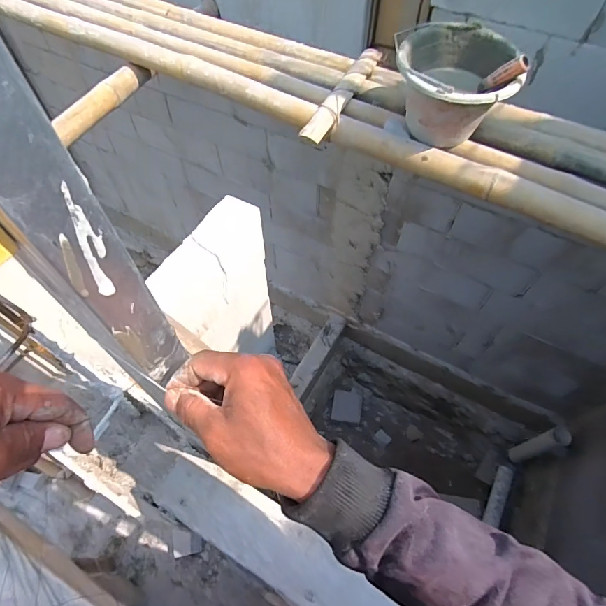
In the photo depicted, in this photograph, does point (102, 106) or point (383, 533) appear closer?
point (383, 533)

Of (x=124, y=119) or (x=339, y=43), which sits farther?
(x=124, y=119)

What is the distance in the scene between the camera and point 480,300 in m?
1.981

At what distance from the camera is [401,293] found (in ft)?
7.284

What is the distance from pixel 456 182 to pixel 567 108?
2.021 ft

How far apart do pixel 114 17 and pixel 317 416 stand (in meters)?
2.277

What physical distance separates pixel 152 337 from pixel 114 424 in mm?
539

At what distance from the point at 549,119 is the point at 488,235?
2.420 ft

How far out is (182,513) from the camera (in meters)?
0.651

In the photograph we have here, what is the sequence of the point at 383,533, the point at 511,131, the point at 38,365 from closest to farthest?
1. the point at 383,533
2. the point at 38,365
3. the point at 511,131

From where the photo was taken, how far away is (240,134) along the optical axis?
2.018 metres

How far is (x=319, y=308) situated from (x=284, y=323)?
0.338m

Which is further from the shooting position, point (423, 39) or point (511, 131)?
point (511, 131)

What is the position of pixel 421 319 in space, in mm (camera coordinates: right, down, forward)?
(670, 92, 2285)

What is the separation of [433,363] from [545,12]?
70.08 inches

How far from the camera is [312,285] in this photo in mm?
2619

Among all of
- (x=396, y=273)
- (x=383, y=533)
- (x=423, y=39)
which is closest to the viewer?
(x=383, y=533)

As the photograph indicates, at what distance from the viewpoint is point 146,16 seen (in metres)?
1.331

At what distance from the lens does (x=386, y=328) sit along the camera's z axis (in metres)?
2.535

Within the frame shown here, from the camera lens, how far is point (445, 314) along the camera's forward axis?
2177 millimetres

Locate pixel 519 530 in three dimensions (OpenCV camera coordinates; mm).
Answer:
(1143, 1203, 2136)

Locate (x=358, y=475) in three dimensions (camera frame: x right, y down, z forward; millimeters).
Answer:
(36, 111, 258)

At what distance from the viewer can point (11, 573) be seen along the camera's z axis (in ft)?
1.538
